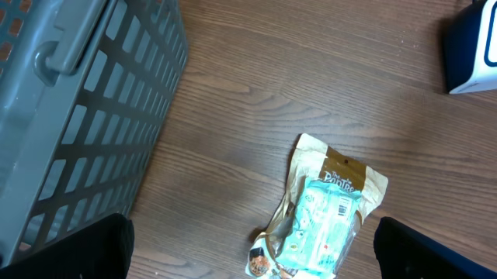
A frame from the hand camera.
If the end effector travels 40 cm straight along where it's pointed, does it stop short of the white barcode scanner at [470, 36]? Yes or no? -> No
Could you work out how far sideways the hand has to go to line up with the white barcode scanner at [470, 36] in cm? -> It's 30.2 cm to the right.
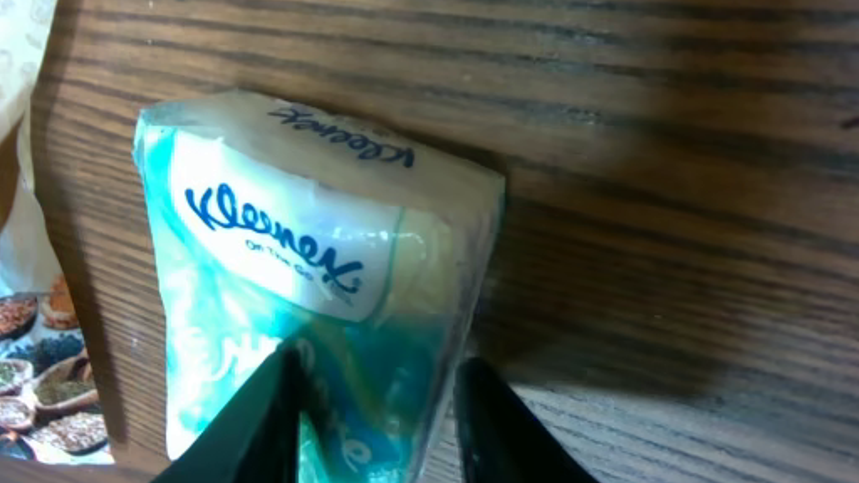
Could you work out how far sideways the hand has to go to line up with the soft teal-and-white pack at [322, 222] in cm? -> It's 1.0 cm to the left.
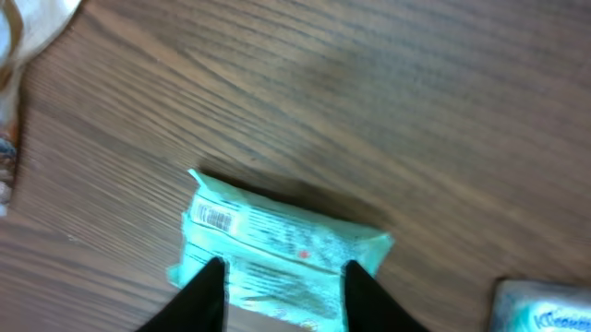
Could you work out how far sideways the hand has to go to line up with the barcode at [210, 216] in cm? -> It's 4.9 cm to the left.
